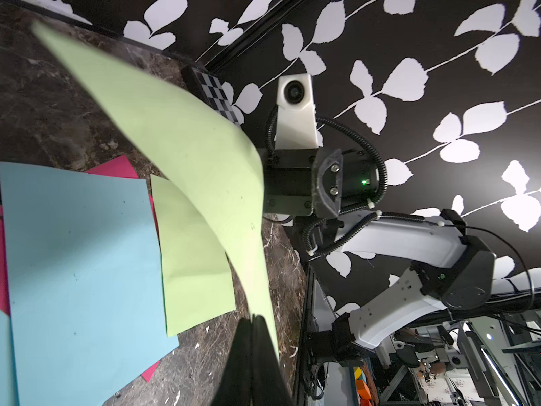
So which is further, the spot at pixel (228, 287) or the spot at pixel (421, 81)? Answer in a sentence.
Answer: Comparing the spot at pixel (421, 81) and the spot at pixel (228, 287), the more distant object is the spot at pixel (421, 81).
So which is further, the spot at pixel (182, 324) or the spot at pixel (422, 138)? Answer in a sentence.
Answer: Comparing the spot at pixel (422, 138) and the spot at pixel (182, 324), the more distant object is the spot at pixel (422, 138).
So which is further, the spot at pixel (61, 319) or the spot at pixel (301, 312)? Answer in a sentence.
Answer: Comparing the spot at pixel (301, 312) and the spot at pixel (61, 319), the more distant object is the spot at pixel (301, 312).
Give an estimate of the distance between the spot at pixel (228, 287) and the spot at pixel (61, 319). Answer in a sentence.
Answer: The spot at pixel (61, 319) lies at a distance from the spot at pixel (228, 287) of about 24.8 centimetres.
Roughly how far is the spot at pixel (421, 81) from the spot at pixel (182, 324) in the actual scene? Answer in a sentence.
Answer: The spot at pixel (421, 81) and the spot at pixel (182, 324) sit about 78.4 centimetres from each other.
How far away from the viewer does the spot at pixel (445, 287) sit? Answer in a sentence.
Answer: In this image, the depth of the spot at pixel (445, 287) is roughly 36.4 centimetres.
